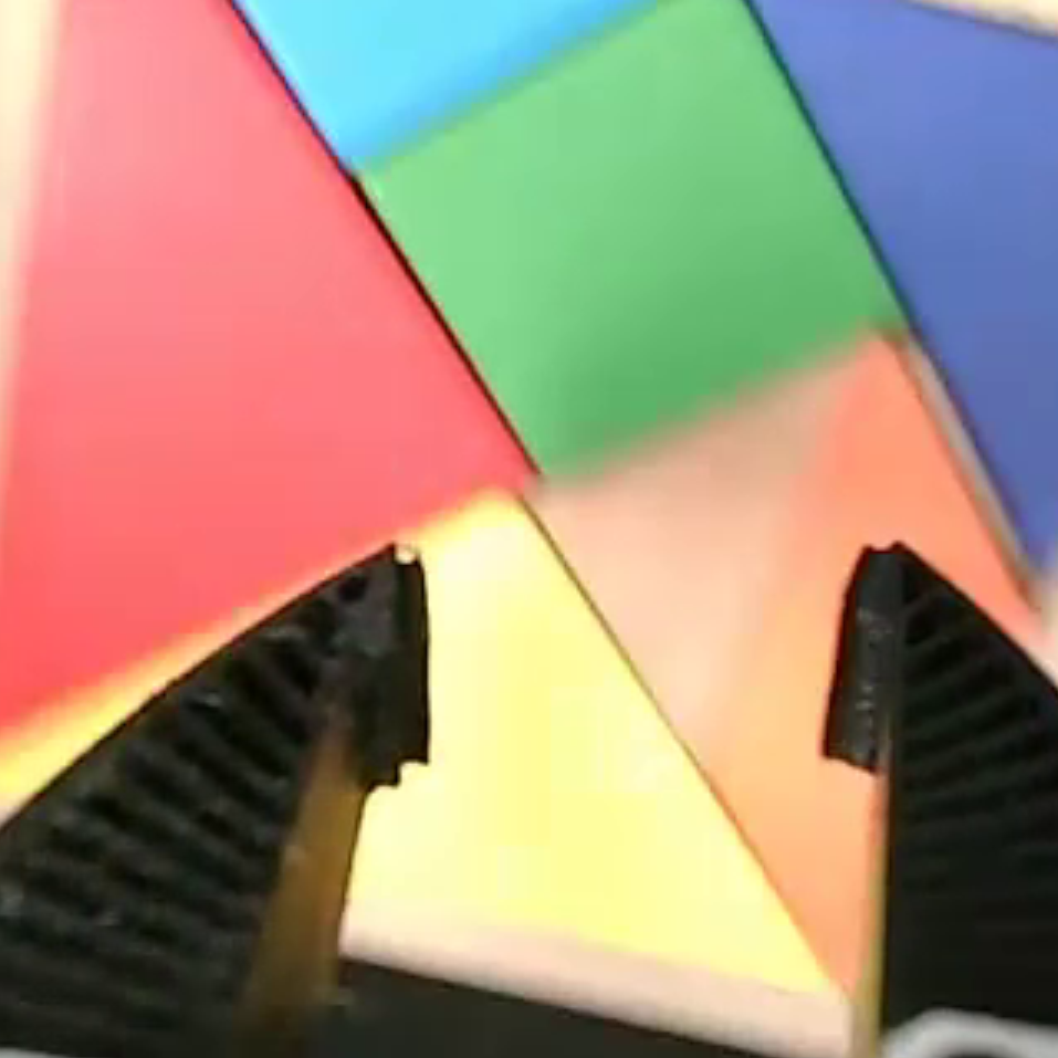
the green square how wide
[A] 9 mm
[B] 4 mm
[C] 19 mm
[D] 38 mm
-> D
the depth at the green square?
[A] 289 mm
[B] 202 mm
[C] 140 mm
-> C
